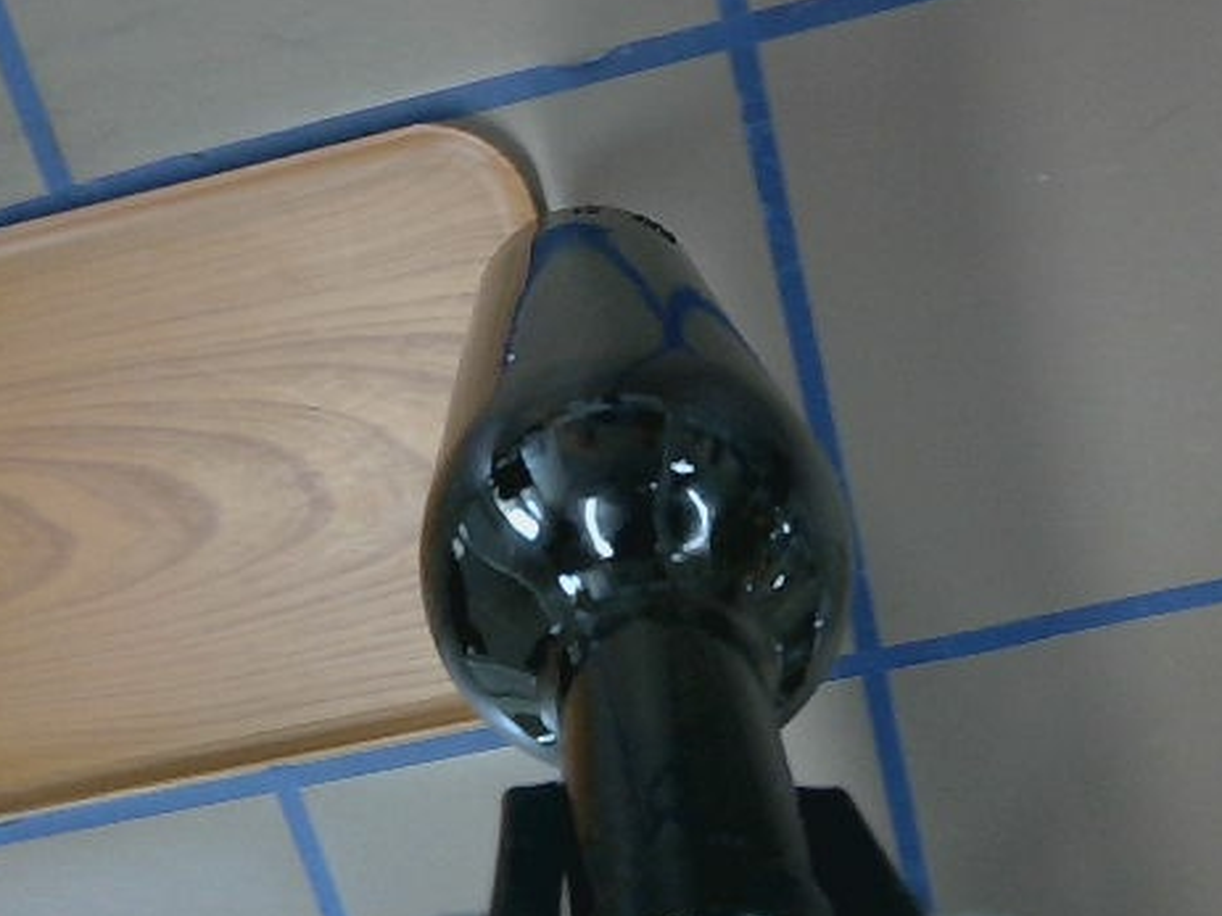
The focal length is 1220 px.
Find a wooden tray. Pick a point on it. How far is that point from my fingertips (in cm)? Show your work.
Where the fingertips would meet: at (680, 866), depth ≈ 16.0 cm
Wooden tray: at (93, 463), depth ≈ 46.2 cm
Ahead = object depth − fingertip depth = 46.2 − 16.0 = 30.2 cm
Right of the fingertips ≈ -19.8 cm
Down from the fingertips ≈ -4.4 cm
Straight-line distance = √(ahead² + right² + down²) = √(30.2² + (-19.8)² + (-4.4)²) = 36.4 cm
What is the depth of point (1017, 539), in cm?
46.1
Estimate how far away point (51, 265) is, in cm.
44.0
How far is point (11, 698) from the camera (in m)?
0.492
